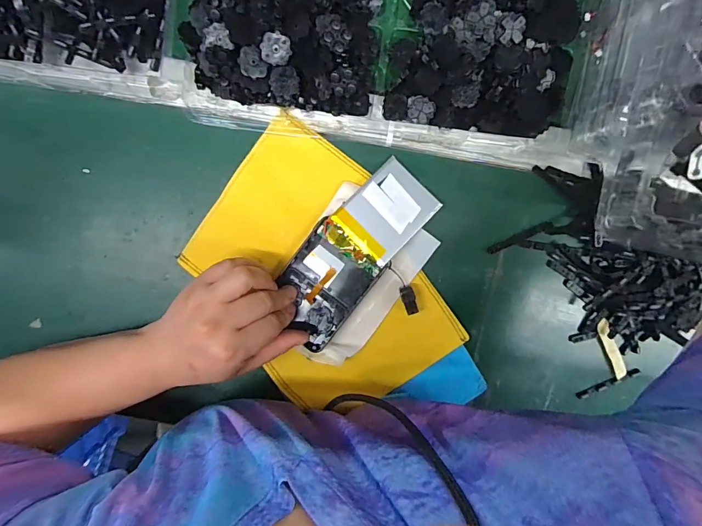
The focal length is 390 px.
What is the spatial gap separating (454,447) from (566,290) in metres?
0.207

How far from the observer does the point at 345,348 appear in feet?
1.180

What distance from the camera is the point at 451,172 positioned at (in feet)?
1.146

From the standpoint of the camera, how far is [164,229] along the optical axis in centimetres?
36.5

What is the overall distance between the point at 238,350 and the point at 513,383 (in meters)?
0.256

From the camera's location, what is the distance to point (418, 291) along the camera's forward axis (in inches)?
13.97

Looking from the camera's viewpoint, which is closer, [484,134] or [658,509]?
[658,509]

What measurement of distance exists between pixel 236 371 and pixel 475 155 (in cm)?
27.4

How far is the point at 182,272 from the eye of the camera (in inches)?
14.56

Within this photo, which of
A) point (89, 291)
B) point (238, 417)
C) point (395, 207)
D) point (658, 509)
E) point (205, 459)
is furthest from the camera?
point (89, 291)

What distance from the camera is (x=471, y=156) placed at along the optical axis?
34.6cm

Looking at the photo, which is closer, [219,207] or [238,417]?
[238,417]

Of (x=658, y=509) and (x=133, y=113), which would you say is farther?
(x=133, y=113)

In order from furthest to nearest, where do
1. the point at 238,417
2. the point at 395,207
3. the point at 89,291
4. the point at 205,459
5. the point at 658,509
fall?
the point at 89,291 → the point at 395,207 → the point at 238,417 → the point at 205,459 → the point at 658,509

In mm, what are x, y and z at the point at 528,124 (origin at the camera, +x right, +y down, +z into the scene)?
(150, -117, 331)

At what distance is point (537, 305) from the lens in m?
0.363

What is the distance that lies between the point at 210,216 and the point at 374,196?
0.150m

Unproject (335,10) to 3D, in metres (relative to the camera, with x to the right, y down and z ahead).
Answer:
(-0.012, -0.196, 0.303)

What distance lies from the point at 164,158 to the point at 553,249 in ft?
1.201

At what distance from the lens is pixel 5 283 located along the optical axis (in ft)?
1.262

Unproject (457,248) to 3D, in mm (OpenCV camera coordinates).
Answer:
(96, -13, 353)

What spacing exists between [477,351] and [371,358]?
0.329ft

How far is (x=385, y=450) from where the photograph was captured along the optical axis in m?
0.248
